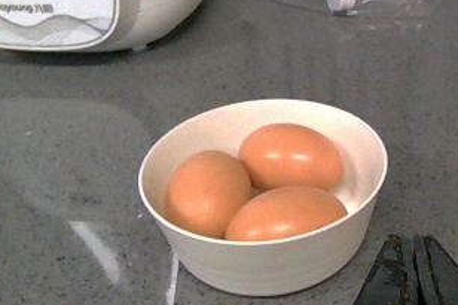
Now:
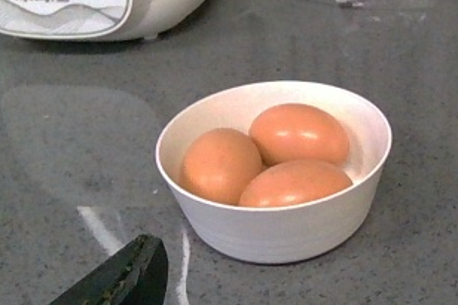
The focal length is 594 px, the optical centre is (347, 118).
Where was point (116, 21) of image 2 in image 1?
[102, 32]
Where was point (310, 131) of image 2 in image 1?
[301, 153]
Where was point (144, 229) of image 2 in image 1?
[128, 258]
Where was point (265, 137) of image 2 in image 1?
[255, 160]
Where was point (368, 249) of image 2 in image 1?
[362, 279]
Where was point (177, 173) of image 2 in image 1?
[162, 202]
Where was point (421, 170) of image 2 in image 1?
[418, 191]
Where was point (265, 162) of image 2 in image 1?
[255, 187]
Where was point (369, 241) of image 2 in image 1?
[364, 270]
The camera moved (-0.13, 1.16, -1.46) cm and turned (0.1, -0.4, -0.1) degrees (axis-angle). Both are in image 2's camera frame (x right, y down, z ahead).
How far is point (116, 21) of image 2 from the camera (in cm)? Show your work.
Match in image 1: (102, 32)
Lens distortion: small
Without the rotation = (102, 32) rotated by (-0.1, 0.4, 0.1) degrees = (107, 33)
Disparity in y = 33 − 21 = 12 px
Pixels from centre = 33 − 118 = -85 px
Depth = (focal length × move down − pixels from centre × move ahead) / disparity = (594 × 1.16 − (-85) × (-1.46)) / 12 = (689.04 − 124.1) / 12 = 564.94 / 12 = 47.1 cm
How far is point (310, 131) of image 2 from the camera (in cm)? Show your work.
Match in image 1: (301, 153)
Lens distortion: small
Without the rotation = (301, 153) rotated by (-0.1, 0.4, 0.1) degrees = (305, 154)
Disparity in y = 154 − 131 = 23 px
Pixels from centre = 154 − 118 = 36 px
Depth = (focal length × move down − pixels from centre × move ahead) / disparity = (594 × 1.16 − 36 × (-1.46)) / 23 = (689.04 − (-52.56)) / 23 = 741.6 / 23 = 32.2 cm
